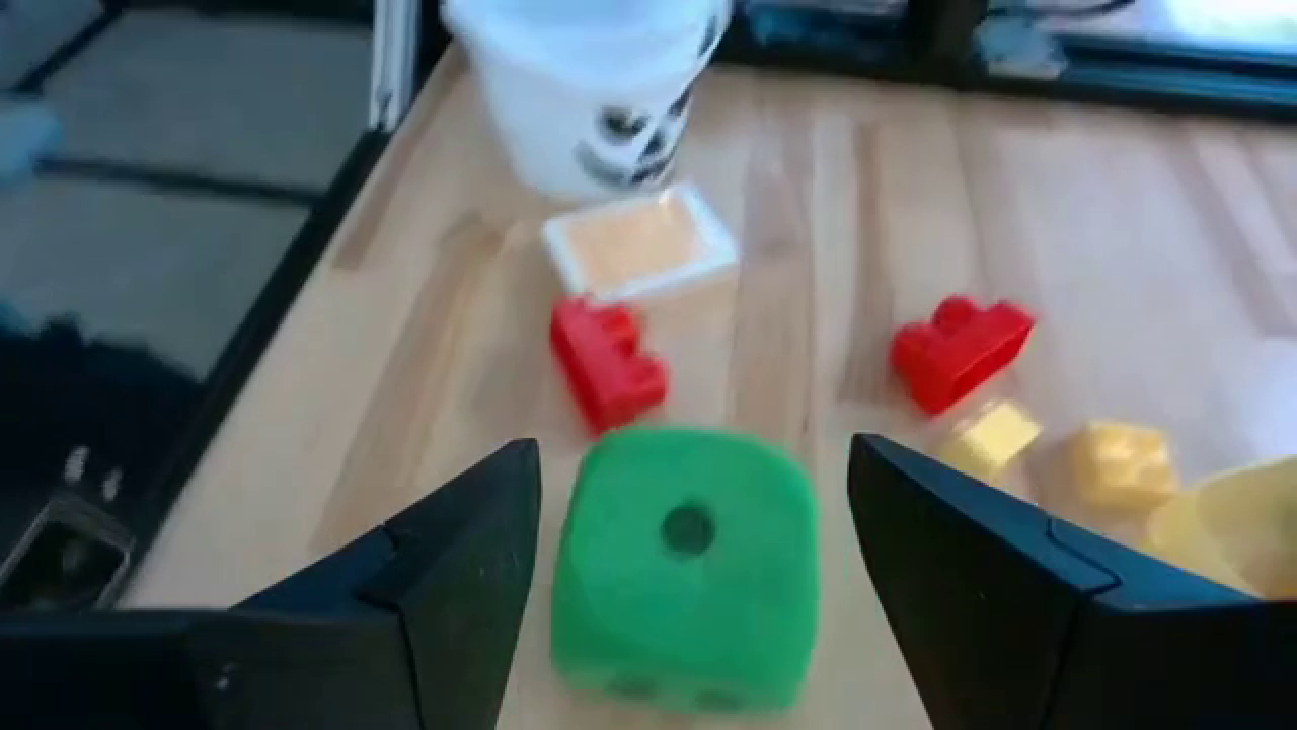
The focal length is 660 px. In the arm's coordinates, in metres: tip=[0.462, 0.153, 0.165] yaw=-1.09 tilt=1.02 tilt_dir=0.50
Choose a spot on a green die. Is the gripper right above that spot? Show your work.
Green die: at (685, 578)
Where the gripper would land: (693, 637)
Error right in the image: about -0.002 m
Error up in the image: about 0.016 m
Image right, in the arm's axes = (cos(yaw), sin(yaw)) = (cos(-1.09), sin(-1.09)) = (0.462, -0.887)
Image up, in the arm's axes = (-sin(yaw), cos(yaw)) = (0.887, 0.462)
Move = error right * image right + error up * image up = -0.002 * (0.462, -0.887) + 0.016 * (0.887, 0.462) = (0.013, 0.009) m
New position = tip + move = (0.462, 0.153) + (0.013, 0.009) = (0.475, 0.162) m
Length of the move = sqrt(0.013^2 + 0.009^2) = 0.016 m
Lined up (within 0.02 m)? 0.016 < 0.02, so yes
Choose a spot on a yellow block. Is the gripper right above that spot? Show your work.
Yellow block: at (998, 434)
Where the gripper would land: (693, 637)
Error right in the image: about 0.134 m
Error up in the image: about 0.094 m
Image right, in the arm's axes = (cos(yaw), sin(yaw)) = (cos(-1.09), sin(-1.09)) = (0.462, -0.887)
Image up, in the arm's axes = (-sin(yaw), cos(yaw)) = (0.887, 0.462)
Move = error right * image right + error up * image up = 0.134 * (0.462, -0.887) + 0.094 * (0.887, 0.462) = (0.145, -0.075) m
New position = tip + move = (0.462, 0.153) + (0.145, -0.075) = (0.607, 0.078) m
Length of the move = sqrt(0.145^2 + (-0.075)^2) = 0.163 m
Lined up (within 0.02 m)? 0.163 >= 0.02, so no
